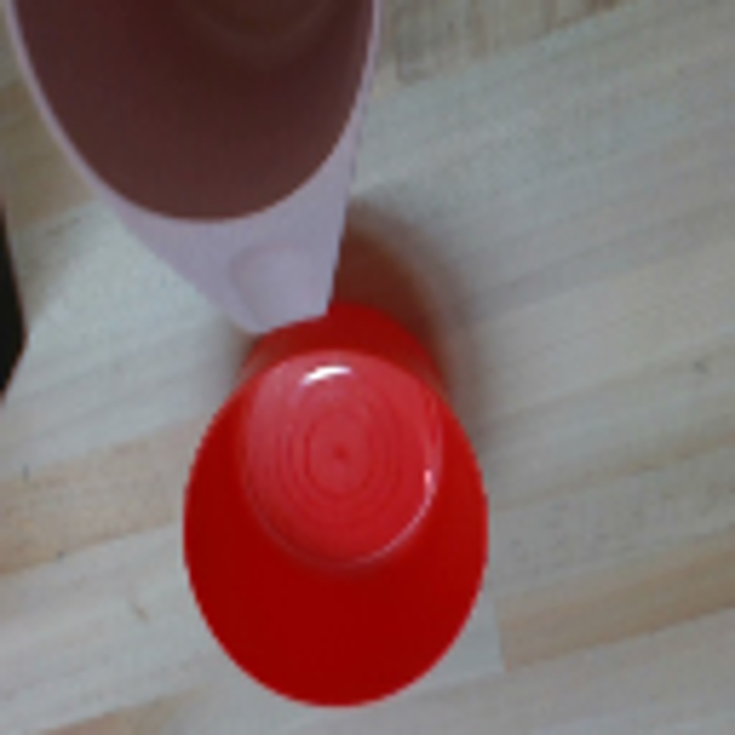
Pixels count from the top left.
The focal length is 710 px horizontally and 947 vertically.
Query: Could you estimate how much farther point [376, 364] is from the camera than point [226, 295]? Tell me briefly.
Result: About 10.8 cm further away.
